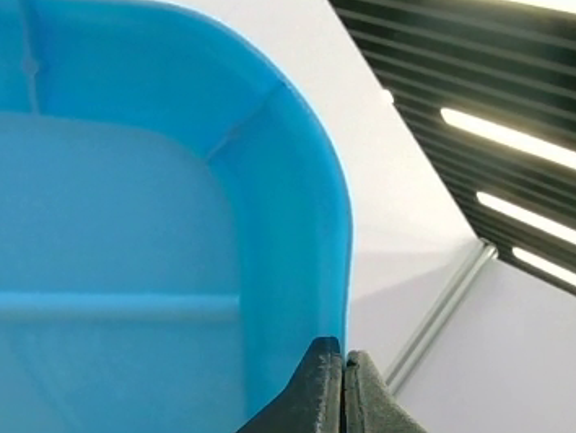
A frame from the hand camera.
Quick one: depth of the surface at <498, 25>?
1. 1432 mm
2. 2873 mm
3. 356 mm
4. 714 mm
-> 2
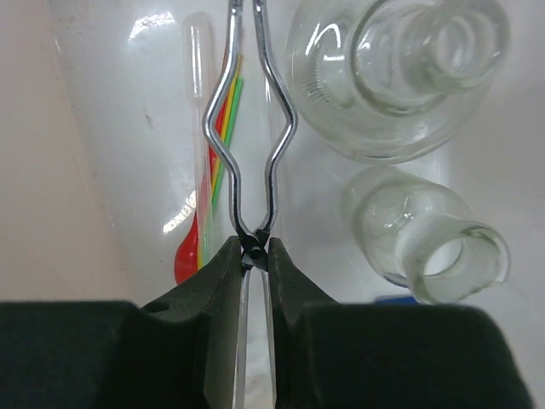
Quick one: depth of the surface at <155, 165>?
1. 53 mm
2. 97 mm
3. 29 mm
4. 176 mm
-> 4
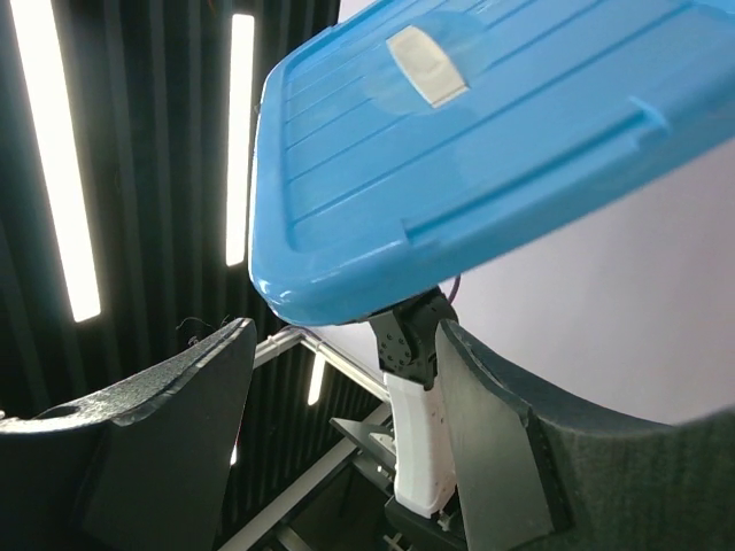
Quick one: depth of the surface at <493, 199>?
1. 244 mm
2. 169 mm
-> 2
